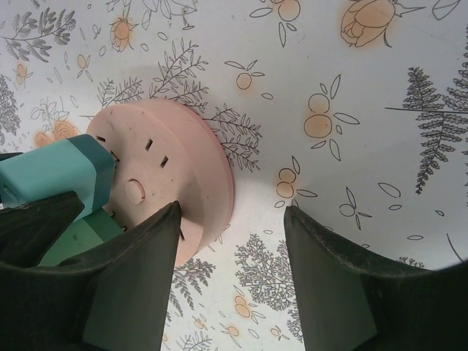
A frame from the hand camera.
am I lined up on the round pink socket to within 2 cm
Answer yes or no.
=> no
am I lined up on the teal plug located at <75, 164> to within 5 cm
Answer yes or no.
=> no
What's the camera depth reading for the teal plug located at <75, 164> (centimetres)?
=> around 13.7 cm
